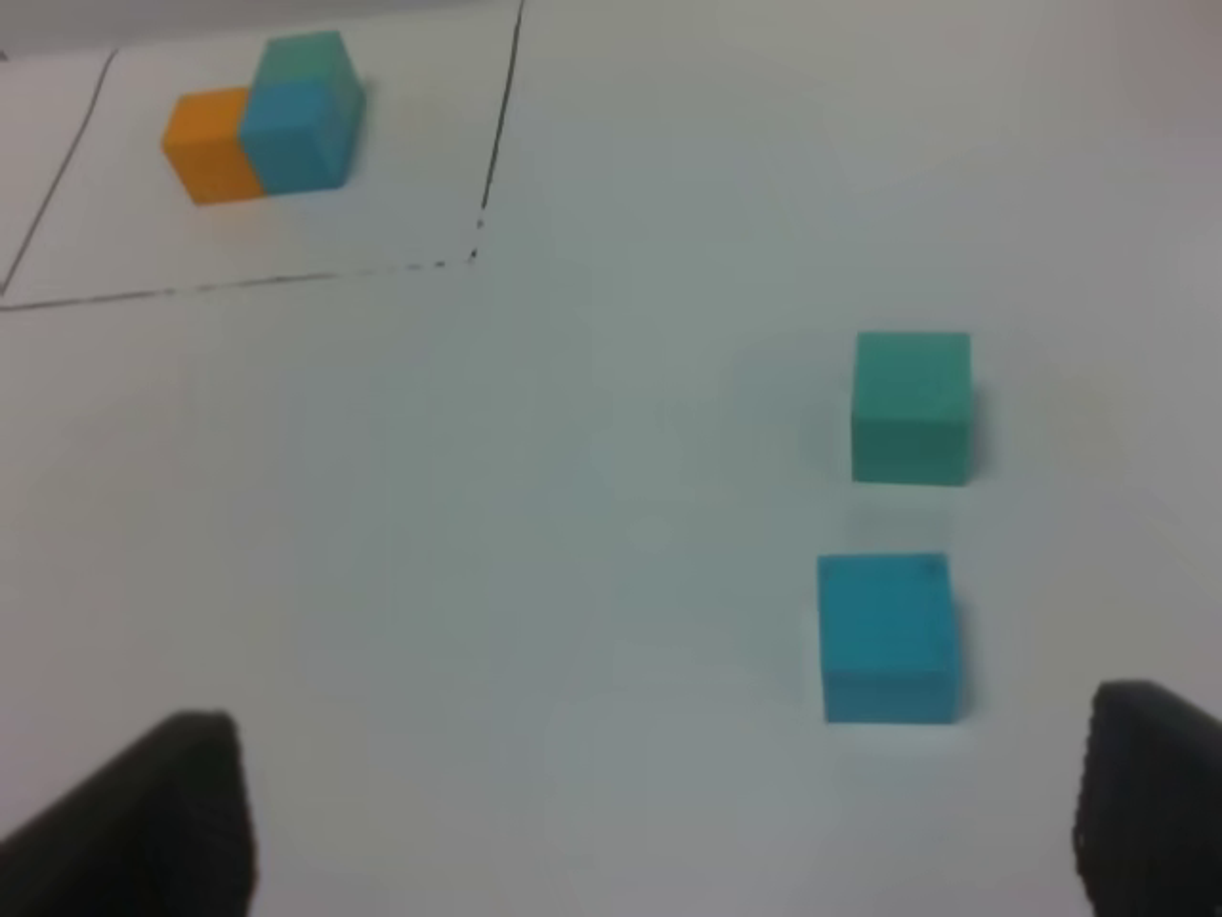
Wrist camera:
Operator: In terms of the image's left and right, which way does the orange block at (201, 144) go to reach the blue cube at (888, 629)?
Robot: right
Operator: Robot gripper fingers open to 0.02 m: is the teal green cube at (913, 377) narrow enough to fit between them?
Robot: no
Operator: Toward the orange block at (201, 144) in the image: is the teal green cube at (913, 377) moved up or down?
Robot: up
Operator: Moving the orange block at (201, 144) horizontally to reach the teal green cube at (913, 377): right or left?
Robot: right
Operator: Does the blue cube at (888, 629) have a width smaller than 0.06 m?
Robot: yes
Operator: to bring the blue cube at (888, 629) to the orange block at (201, 144), closer to camera or farther from camera?
Robot: farther
